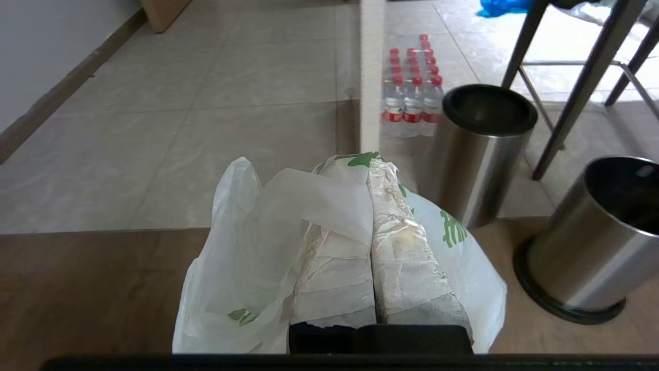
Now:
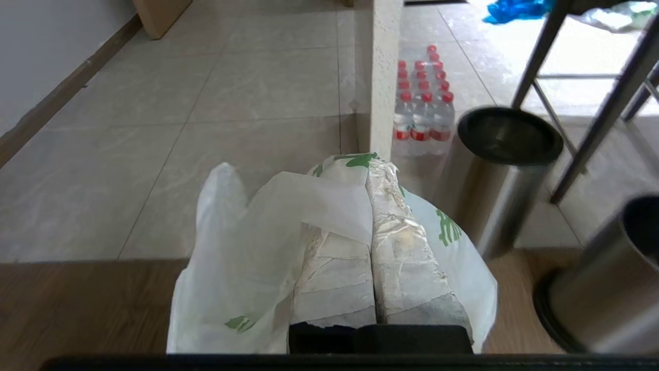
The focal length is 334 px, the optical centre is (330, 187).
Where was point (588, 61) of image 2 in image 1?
[575, 51]
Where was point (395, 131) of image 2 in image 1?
[388, 113]
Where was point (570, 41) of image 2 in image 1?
[559, 33]
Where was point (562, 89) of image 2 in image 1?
[549, 77]
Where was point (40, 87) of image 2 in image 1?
[51, 75]
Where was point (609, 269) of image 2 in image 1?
[574, 223]
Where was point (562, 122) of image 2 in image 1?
[546, 106]
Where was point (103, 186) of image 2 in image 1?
[113, 166]
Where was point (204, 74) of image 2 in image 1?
[206, 65]
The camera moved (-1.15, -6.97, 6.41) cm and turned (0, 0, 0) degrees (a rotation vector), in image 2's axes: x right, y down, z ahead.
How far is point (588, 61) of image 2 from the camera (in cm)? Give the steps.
Match in image 1: (575, 51)
Lens distortion: small
Without the rotation = (575, 51) rotated by (0, 0, 0) degrees = (575, 51)
Parallax in x = 575 - 588 = -13 px
Pixels from centre = 575 - 330 = 245 px
Depth = (focal length * move right - pixels from centre * move ahead) / parallax = (334 * (-1.15) - 245 * 6.41) / (-13) = (-384.1 - 1570.45) / (-13) = -1954.55 / (-13) = 150.3 cm
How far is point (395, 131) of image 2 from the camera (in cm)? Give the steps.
Match in image 1: (388, 113)
Lens distortion: small
Without the rotation = (388, 113) rotated by (0, 0, 0) degrees = (388, 113)
Parallax in y = 113 - 131 = -18 px
Pixels from centre = 113 - 187 = -74 px
Depth = (focal length * move down - pixels from centre * move ahead) / parallax = (334 * (-6.97) - (-74) * 6.41) / (-18) = (-2327.98 - (-474.34)) / (-18) = -1853.64 / (-18) = 103.0 cm
